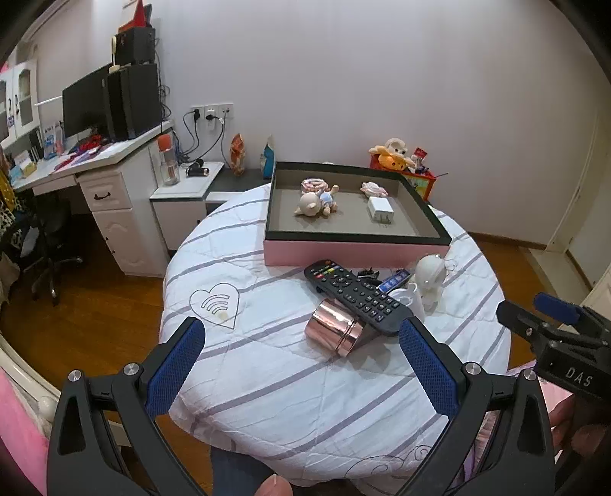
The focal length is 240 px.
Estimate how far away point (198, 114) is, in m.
1.037
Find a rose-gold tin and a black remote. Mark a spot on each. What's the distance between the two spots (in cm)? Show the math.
Rose-gold tin: pixel (336, 331), depth ≈ 21.8 cm
Black remote: pixel (358, 295), depth ≈ 24.7 cm
Offset in the image plane ≈ 4.1 cm
Depth offset = 24.7 − 21.8 = 2.9 cm
Distance = √(offset in the image plane² + depth offset²) = √(4.1² + 2.9²) = 5.0 cm
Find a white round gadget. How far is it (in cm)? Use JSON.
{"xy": [429, 273], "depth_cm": 25.9}
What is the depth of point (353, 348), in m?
0.239
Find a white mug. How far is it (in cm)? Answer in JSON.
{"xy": [410, 301], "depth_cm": 23.4}
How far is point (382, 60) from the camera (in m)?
0.853
